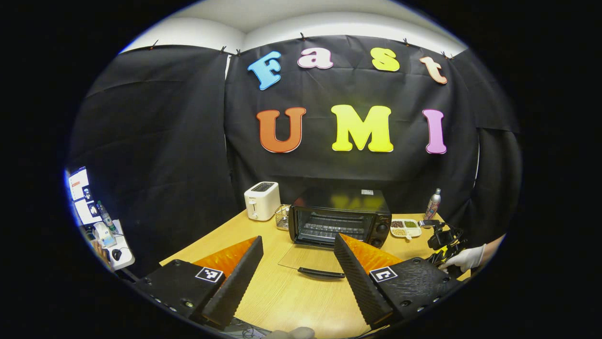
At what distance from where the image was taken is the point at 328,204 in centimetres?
48.2

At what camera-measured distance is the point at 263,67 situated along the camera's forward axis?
812mm

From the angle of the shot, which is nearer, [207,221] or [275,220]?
[275,220]

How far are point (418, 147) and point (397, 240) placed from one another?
1.888ft

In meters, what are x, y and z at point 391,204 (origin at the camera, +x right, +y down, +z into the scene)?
(0.521, 0.227, 0.757)

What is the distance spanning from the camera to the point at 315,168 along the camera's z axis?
2.780ft

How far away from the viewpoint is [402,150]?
2.306 ft

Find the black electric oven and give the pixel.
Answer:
(338,218)

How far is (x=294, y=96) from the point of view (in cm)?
81.9

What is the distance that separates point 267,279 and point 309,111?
0.894m

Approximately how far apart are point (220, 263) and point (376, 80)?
103.5 centimetres

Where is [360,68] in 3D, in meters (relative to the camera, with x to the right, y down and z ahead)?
(0.358, -0.699, 0.681)

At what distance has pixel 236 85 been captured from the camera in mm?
855

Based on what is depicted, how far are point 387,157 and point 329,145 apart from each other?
0.330m

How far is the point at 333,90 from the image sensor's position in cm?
75.8

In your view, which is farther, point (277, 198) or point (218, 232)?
point (277, 198)

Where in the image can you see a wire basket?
(282,217)

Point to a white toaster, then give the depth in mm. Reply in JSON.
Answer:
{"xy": [262, 199], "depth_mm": 655}

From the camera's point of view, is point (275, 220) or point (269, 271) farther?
point (275, 220)

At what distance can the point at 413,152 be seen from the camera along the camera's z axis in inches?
26.83
